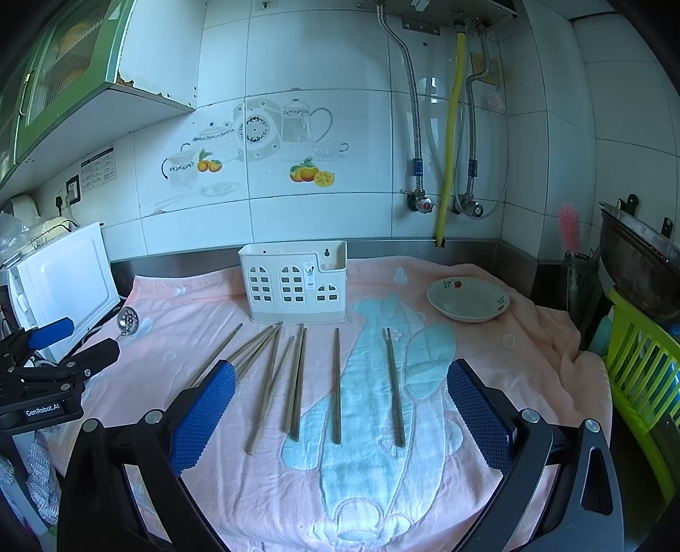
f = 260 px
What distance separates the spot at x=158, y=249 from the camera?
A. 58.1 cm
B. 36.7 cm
A
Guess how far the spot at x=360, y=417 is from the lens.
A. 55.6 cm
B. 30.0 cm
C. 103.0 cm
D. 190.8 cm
B
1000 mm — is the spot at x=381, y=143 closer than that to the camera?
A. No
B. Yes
B
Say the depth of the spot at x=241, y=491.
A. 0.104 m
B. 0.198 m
B
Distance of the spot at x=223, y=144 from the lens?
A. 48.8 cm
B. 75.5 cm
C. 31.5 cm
A
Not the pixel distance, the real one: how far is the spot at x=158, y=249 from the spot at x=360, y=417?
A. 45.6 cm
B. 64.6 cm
B
